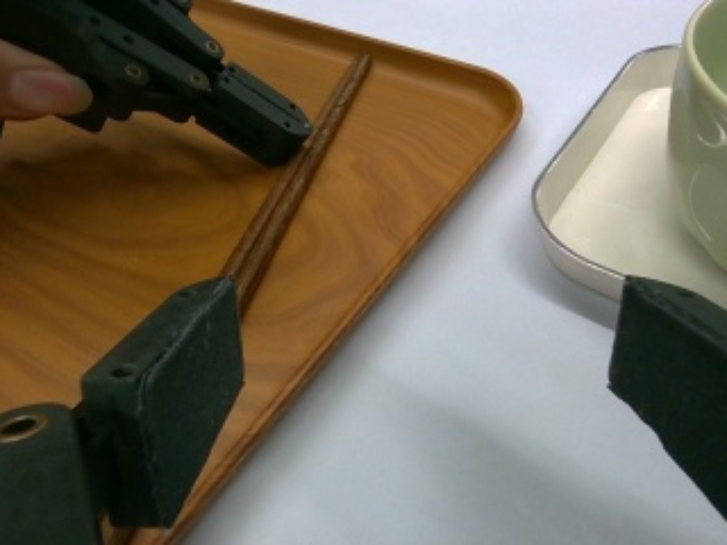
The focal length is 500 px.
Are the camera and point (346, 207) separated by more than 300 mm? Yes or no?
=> No
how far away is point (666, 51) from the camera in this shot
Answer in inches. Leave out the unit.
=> 8.5
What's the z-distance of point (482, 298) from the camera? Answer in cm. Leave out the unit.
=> 16.4
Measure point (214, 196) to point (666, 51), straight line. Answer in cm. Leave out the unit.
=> 20.9
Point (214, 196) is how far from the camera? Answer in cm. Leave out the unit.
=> 20.4
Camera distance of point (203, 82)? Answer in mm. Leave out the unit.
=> 182
